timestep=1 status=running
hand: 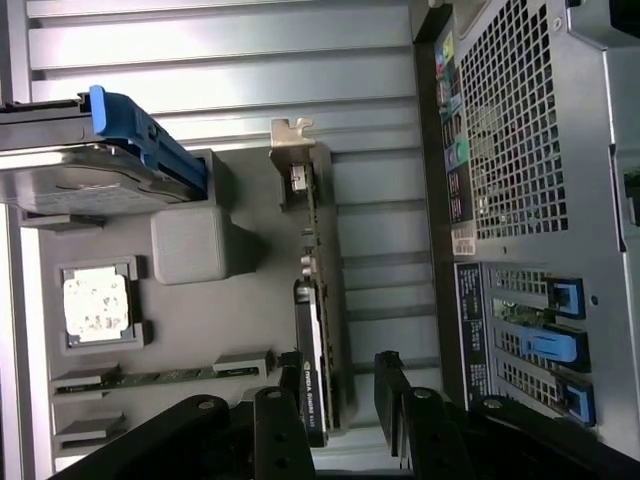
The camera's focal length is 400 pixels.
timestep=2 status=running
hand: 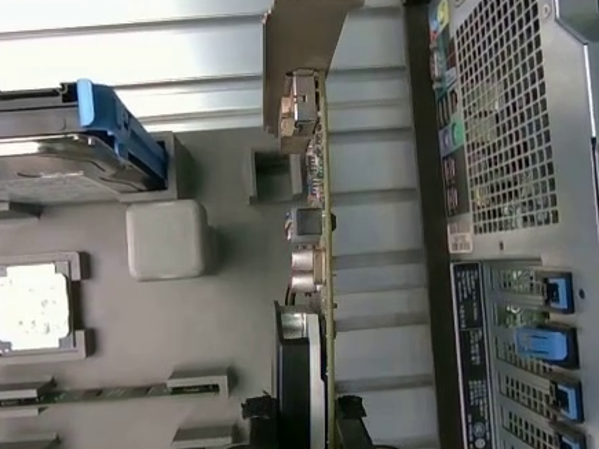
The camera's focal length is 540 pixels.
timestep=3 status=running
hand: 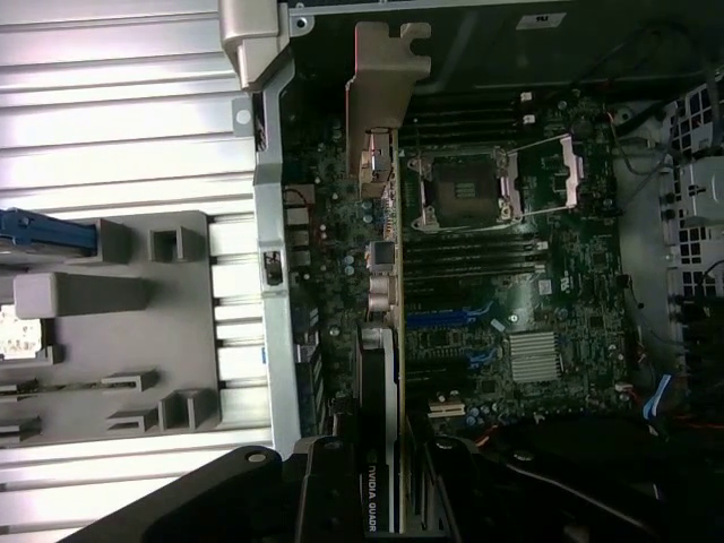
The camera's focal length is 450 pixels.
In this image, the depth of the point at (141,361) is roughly 16.5 in.
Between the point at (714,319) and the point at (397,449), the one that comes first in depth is the point at (397,449).
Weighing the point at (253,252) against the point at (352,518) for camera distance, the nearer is the point at (352,518).
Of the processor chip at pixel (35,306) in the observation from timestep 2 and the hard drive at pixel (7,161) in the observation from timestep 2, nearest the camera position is the hard drive.
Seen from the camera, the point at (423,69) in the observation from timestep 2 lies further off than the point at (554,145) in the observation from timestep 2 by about 5.1 in.
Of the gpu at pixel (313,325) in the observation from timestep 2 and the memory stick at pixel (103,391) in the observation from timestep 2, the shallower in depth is the gpu.
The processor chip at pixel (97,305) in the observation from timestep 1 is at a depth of 10.6 in.
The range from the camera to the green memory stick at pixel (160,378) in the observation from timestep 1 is 10.7 in.
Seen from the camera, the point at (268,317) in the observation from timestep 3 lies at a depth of 10.2 in.
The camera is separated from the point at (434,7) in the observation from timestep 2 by 13.1 in.
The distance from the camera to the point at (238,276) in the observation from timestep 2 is 13.3 in.
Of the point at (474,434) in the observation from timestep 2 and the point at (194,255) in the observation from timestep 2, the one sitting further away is the point at (474,434) in the observation from timestep 2.
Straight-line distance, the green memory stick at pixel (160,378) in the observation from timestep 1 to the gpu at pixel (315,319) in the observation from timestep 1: 5.2 in.
